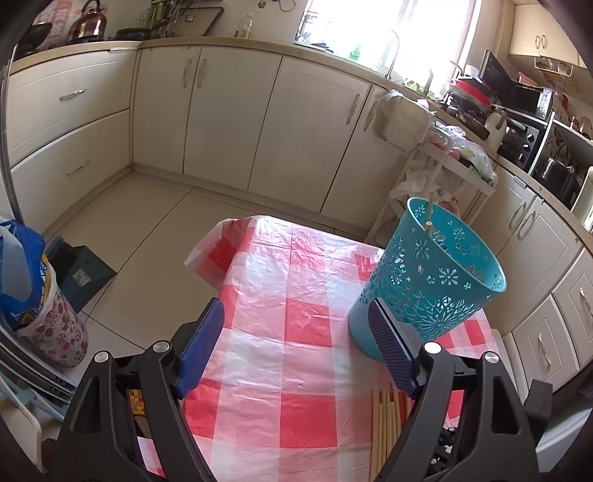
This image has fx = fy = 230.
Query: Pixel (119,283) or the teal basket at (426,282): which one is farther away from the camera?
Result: pixel (119,283)
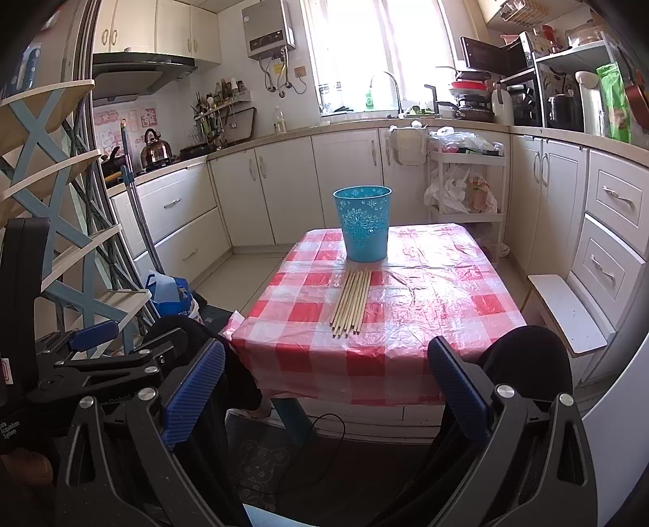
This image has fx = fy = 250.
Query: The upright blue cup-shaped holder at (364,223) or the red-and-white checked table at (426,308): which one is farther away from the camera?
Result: the upright blue cup-shaped holder
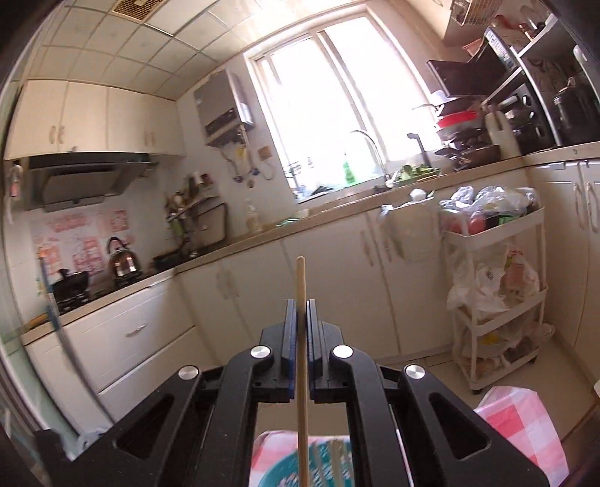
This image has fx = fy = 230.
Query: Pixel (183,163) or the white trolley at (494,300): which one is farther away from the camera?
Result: pixel (183,163)
